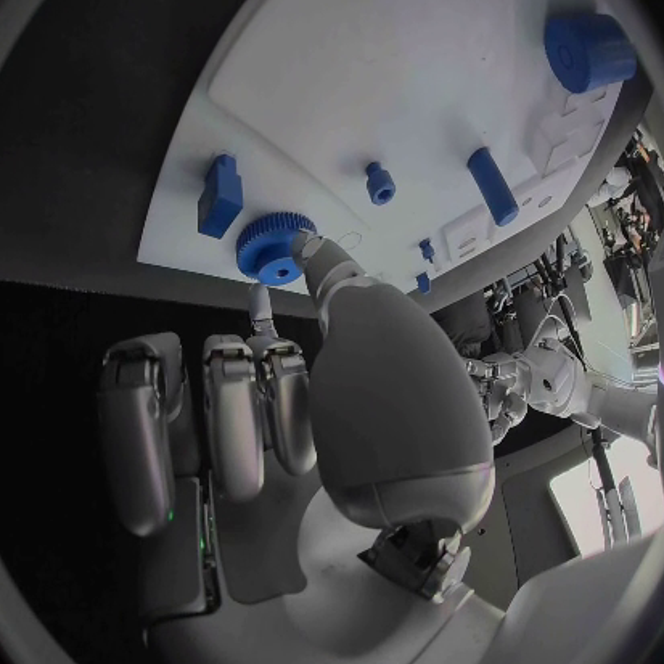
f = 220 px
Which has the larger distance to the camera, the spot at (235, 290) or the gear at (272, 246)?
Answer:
The spot at (235, 290).
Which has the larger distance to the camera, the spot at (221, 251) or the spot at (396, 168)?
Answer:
The spot at (221, 251).
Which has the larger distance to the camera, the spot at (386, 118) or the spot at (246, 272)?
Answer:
The spot at (246, 272).
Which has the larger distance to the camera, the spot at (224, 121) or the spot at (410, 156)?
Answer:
The spot at (410, 156).
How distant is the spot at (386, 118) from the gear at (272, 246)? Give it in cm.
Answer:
Roughly 8.6 centimetres.
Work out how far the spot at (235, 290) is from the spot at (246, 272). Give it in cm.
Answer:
Roughly 6.7 centimetres.
